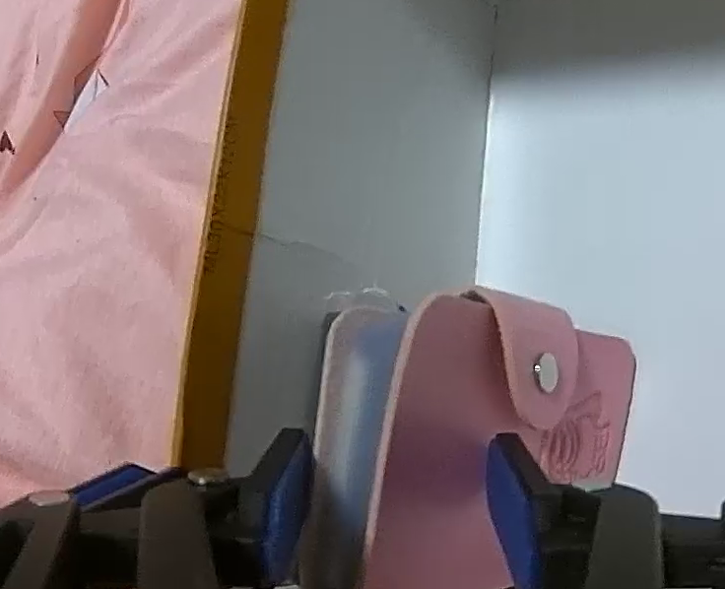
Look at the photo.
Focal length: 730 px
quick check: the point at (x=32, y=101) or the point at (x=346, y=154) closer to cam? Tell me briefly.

The point at (x=346, y=154) sits closer.

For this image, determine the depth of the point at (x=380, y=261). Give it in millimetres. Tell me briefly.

I'd say 218 millimetres.

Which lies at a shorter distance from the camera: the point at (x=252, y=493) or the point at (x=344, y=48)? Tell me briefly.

The point at (x=252, y=493), by the look of it.

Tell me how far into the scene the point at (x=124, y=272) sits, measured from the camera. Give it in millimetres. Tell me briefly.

Roughly 235 millimetres from the viewpoint.

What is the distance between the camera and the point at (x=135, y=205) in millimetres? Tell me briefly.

Depth: 248 millimetres.

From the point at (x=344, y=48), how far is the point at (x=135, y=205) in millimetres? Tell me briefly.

~91 millimetres

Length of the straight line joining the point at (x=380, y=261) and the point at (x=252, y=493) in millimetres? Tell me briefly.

~123 millimetres

